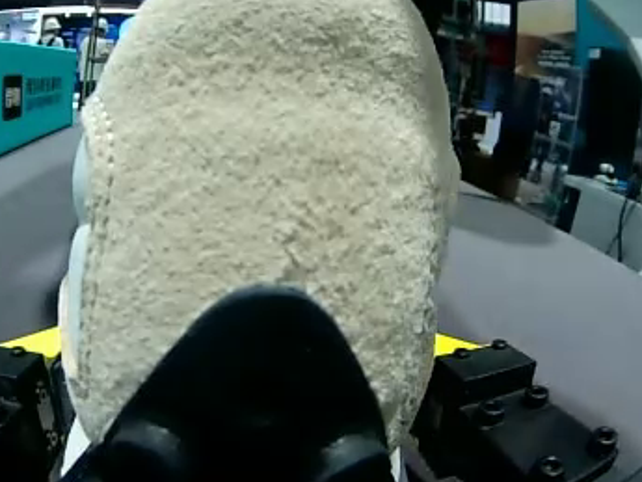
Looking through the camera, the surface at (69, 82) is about 53.4 cm away.
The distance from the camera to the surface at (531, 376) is 7.6 cm.
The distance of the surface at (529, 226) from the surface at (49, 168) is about 50.3 cm.
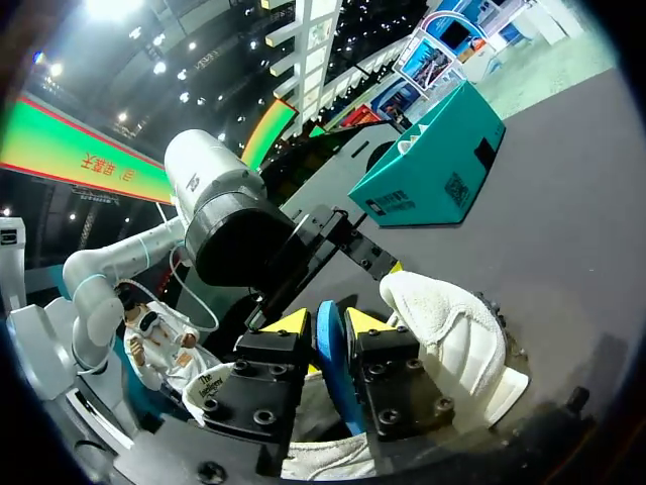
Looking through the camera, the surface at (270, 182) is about 261.5 cm away.
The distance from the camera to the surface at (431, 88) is 464.1 cm.
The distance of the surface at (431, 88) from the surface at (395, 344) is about 691.8 cm.
